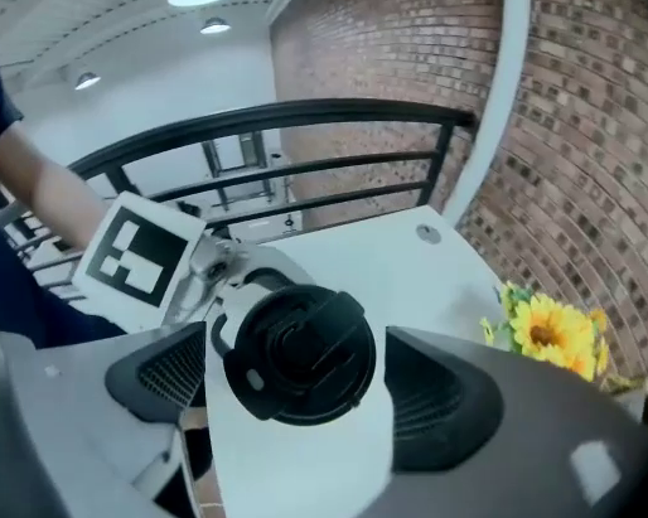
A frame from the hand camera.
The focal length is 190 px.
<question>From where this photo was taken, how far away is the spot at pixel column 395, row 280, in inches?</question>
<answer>Looks like 14.2 inches.</answer>
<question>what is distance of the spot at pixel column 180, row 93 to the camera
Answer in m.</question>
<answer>2.579 metres from the camera.</answer>
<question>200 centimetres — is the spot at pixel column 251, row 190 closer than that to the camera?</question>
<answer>nope</answer>
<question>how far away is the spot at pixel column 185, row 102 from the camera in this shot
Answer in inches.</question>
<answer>The spot at pixel column 185, row 102 sits about 109.5 inches away.</answer>
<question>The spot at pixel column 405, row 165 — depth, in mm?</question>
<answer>About 1258 millimetres from the camera.</answer>
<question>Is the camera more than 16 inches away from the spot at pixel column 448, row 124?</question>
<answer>yep</answer>
